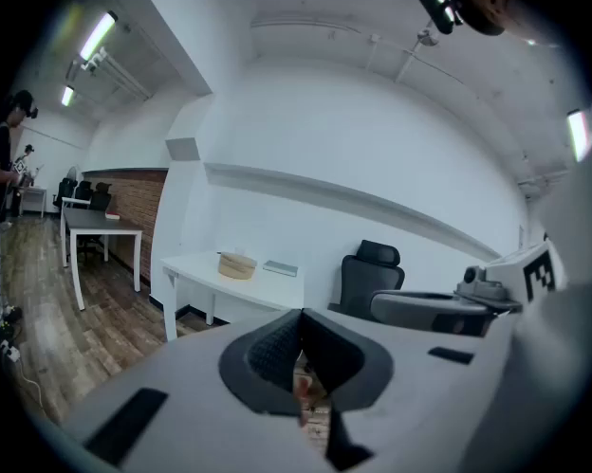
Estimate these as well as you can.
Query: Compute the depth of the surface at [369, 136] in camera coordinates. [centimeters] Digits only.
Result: 94.1
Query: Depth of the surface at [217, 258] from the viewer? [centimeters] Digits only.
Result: 96.4
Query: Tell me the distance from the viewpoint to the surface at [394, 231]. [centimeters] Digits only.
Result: 108.8
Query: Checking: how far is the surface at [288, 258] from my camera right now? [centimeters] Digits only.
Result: 114.9
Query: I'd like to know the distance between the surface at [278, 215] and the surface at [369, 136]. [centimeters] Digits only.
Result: 100.7
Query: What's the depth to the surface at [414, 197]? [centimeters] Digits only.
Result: 92.3
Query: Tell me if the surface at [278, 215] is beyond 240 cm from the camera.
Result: no
